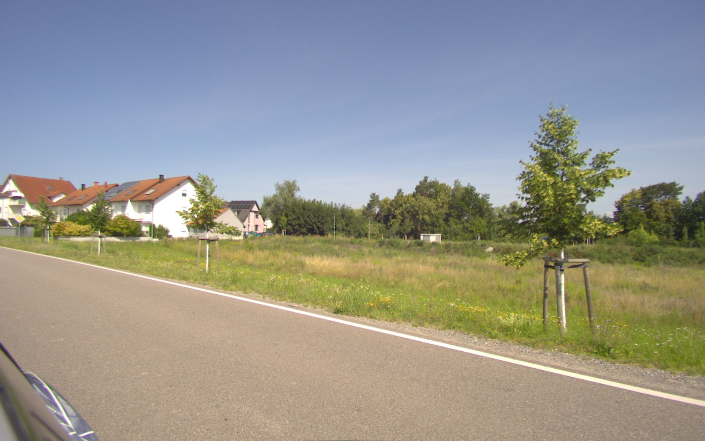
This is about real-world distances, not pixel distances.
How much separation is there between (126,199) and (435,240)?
54404 mm

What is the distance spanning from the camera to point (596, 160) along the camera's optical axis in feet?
19.8

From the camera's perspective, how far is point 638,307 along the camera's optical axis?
17460 mm

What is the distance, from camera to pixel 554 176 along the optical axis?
5963 mm

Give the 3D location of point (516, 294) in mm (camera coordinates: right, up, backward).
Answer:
(9597, -4153, -20780)

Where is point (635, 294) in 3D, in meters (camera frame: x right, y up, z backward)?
(15.30, -3.88, -19.44)

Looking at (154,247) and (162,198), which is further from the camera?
(162,198)

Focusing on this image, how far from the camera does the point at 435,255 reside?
52836mm

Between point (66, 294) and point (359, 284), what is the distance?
61.7ft

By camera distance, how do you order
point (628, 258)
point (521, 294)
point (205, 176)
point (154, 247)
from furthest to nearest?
point (154, 247)
point (628, 258)
point (521, 294)
point (205, 176)

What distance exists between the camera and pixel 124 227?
4972 centimetres

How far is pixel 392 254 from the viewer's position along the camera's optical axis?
49.3 m

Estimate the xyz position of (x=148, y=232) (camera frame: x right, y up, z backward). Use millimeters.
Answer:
(-31349, -1983, -57886)

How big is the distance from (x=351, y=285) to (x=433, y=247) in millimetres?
35653

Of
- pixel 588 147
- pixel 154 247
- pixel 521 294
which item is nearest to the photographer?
pixel 588 147

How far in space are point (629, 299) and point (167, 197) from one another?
59757mm

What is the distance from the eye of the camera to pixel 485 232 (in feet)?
239

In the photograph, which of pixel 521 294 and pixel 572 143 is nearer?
pixel 572 143

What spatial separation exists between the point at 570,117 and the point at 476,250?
158ft

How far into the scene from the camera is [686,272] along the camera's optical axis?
33.4m

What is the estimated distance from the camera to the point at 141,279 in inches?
421

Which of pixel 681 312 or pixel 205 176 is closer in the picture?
pixel 205 176

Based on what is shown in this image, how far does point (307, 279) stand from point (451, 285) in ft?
36.1
